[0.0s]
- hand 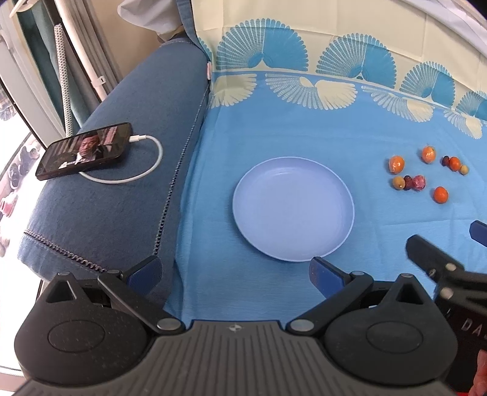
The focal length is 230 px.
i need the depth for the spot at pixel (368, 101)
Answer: 52.4 cm.
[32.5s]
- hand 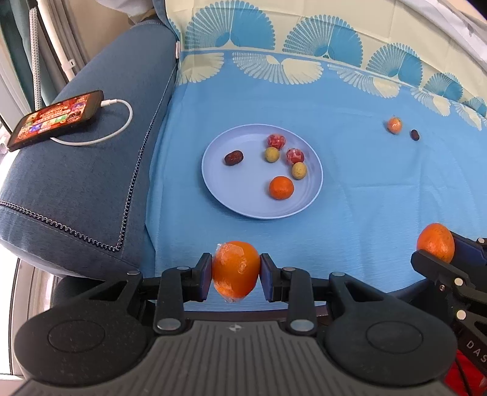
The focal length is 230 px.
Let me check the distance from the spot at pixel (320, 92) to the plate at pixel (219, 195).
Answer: 41.0 cm.
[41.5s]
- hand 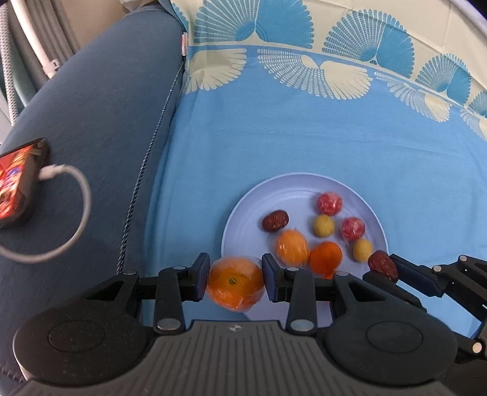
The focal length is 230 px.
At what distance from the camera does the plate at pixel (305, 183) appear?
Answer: 27.8 cm.
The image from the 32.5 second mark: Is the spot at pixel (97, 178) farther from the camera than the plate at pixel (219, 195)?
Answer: No.
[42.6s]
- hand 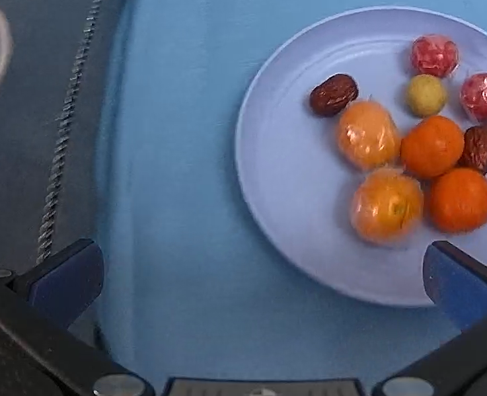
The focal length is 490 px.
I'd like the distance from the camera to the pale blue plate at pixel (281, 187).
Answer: 28.4 cm.
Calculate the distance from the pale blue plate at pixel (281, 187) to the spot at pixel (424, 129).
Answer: 8.8 cm.
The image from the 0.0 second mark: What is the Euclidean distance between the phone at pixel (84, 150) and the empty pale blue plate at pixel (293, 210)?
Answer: 33.5 cm.
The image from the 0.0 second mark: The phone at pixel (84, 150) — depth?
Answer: 25.7 cm.
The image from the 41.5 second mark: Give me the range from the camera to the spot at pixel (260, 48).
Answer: 42.2 cm.
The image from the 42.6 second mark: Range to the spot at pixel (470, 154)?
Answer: 26.2 cm.
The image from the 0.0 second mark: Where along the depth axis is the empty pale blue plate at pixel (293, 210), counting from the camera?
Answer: 36.7 cm.
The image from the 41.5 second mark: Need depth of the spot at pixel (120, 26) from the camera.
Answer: 28.8 cm.
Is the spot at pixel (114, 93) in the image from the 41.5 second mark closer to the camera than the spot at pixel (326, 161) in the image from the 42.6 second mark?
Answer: Yes.
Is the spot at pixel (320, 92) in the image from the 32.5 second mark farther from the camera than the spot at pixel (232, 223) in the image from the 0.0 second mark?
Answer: Yes.
